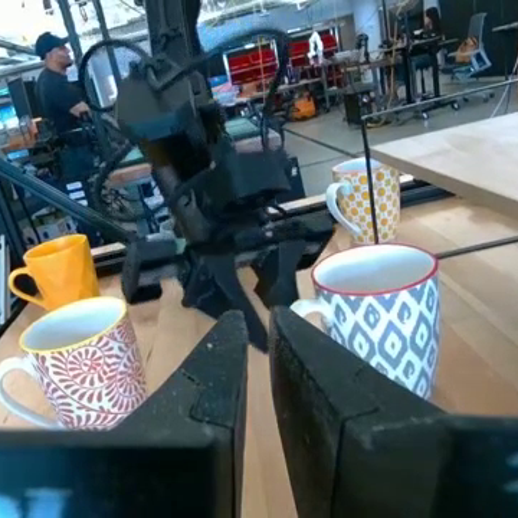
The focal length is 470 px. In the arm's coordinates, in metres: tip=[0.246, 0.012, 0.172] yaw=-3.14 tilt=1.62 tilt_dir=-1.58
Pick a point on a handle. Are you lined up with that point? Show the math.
Handle: pixel (15, 364)
Where the gripper would land if lowered straight down: below the image
Offset right in the image ≈ -0.178 m
Offset up in the image ≈ 0.204 m
Image right, in the arm's axes = (cos(yaw), sin(yaw)) = (cos(-3.14), sin(-3.14)) = (-1.000, -0.002)
Image up, in the arm's axes = (-sin(yaw), cos(yaw)) = (0.002, -1.000)
Move = offset right * image right + offset up * image up = -0.178 * (-1.000, -0.002) + 0.204 * (0.002, -1.000) = (0.178, -0.204) m
Goal = tip + move = (0.246, 0.012) + (0.178, -0.204) = (0.424, -0.192) m
Distance to move = sqrt(0.178^2 + (-0.204)^2) = 0.271 m
Lined up (within 0.02 m)? 0.271 >= 0.02, so no
